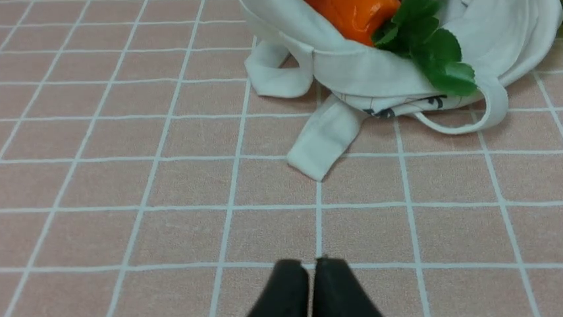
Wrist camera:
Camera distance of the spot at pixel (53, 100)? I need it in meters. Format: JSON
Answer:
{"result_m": 0.388}
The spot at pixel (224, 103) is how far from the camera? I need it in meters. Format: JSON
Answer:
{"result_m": 0.377}
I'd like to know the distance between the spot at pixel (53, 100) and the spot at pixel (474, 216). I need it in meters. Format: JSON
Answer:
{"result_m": 0.268}
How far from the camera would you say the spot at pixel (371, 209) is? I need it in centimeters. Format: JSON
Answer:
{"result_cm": 30.8}
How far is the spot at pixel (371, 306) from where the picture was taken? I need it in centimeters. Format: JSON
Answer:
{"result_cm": 9.5}
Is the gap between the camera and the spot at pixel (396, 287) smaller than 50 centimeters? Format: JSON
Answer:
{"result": true}
